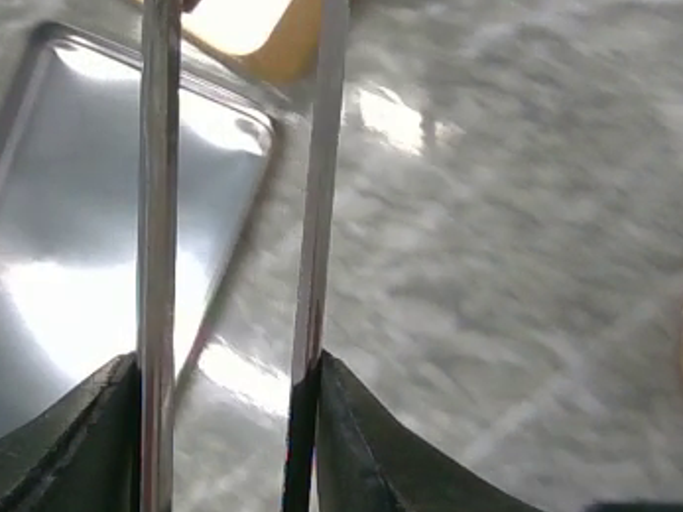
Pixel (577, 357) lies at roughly 286 mm from the camera.
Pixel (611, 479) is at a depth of 283 mm.
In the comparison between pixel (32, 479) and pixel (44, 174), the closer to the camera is pixel (32, 479).
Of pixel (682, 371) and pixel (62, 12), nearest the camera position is pixel (682, 371).
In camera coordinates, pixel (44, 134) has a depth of 325 mm.
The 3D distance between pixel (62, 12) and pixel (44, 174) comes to 70 mm.
